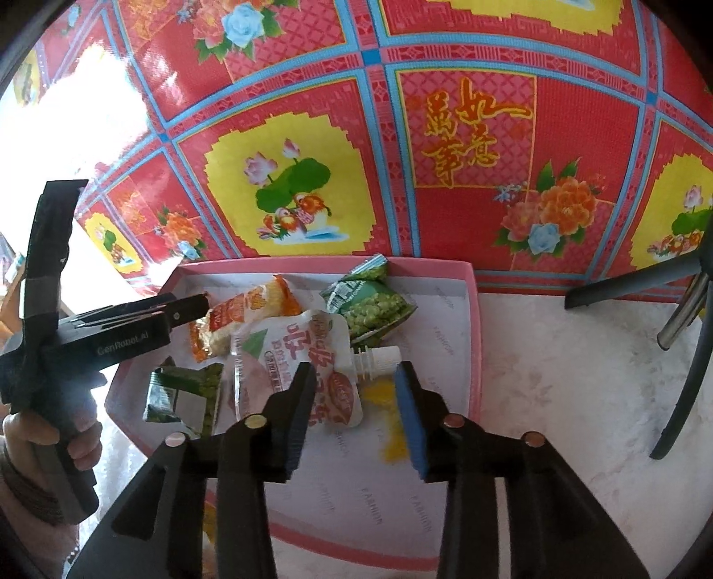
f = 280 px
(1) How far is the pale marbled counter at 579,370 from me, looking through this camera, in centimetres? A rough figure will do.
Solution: The pale marbled counter at 579,370 sits about 13 cm away.
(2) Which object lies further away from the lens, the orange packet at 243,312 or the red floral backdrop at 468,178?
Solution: The orange packet lies farther out.
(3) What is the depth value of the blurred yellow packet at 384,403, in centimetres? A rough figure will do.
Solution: Roughly 14 cm.
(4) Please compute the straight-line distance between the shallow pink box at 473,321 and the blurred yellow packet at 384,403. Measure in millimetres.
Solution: The distance is about 67 mm.
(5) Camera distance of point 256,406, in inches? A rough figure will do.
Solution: About 5 in.
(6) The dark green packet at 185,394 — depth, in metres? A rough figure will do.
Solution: The camera is 0.15 m from the dark green packet at 185,394.
